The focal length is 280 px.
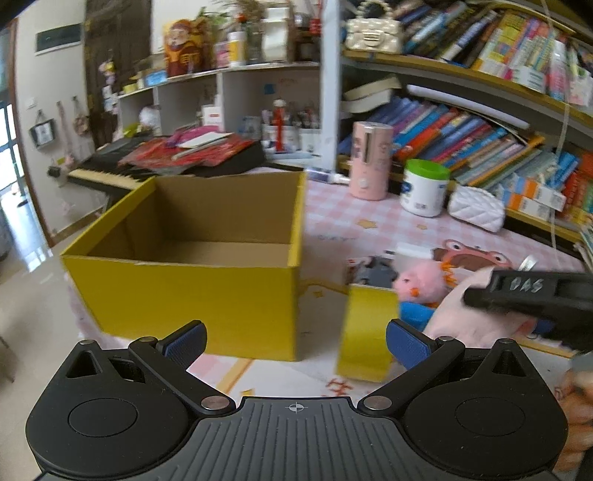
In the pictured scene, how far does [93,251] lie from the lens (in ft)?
0.82

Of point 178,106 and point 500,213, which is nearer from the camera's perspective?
point 500,213

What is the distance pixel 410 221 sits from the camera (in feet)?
1.68

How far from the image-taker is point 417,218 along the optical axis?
523 mm

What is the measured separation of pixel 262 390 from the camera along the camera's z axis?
0.771 feet

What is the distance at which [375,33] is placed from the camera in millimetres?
446

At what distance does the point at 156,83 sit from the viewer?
0.91 m

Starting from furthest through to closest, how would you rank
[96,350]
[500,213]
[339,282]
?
1. [500,213]
2. [339,282]
3. [96,350]

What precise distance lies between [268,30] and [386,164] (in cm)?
43.0

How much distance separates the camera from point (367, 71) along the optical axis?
612 mm

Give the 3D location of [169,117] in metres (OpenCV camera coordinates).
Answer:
(-0.568, -0.609, 1.021)

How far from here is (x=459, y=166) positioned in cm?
58.5

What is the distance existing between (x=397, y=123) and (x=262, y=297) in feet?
2.01

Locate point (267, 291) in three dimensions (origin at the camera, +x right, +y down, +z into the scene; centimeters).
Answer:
(-2.3, 2.7, 20.7)

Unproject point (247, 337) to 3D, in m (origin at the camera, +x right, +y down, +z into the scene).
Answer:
(-0.047, 0.075, 0.243)

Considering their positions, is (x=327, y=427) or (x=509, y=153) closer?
(x=327, y=427)

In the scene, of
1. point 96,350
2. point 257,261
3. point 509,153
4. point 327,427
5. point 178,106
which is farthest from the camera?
point 178,106

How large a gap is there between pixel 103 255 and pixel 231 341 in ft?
0.61

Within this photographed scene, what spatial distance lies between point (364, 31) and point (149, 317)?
2.196 ft

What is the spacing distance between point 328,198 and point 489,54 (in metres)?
0.55

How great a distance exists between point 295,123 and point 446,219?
0.60 meters

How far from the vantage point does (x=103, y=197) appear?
2.15m

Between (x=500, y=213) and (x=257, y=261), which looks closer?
(x=257, y=261)
